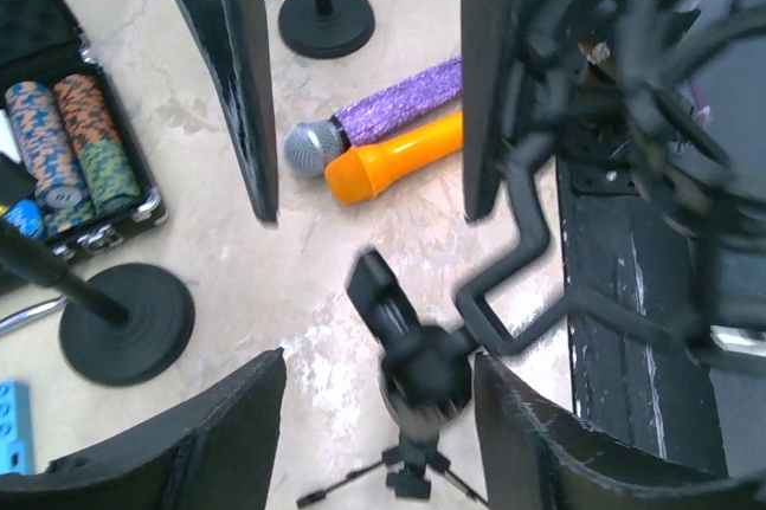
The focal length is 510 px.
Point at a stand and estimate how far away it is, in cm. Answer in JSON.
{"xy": [326, 18], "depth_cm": 57.1}
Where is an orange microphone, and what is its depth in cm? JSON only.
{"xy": [371, 166], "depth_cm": 45.2}
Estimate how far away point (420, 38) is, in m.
0.58
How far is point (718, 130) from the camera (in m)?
0.51
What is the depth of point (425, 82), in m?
0.50
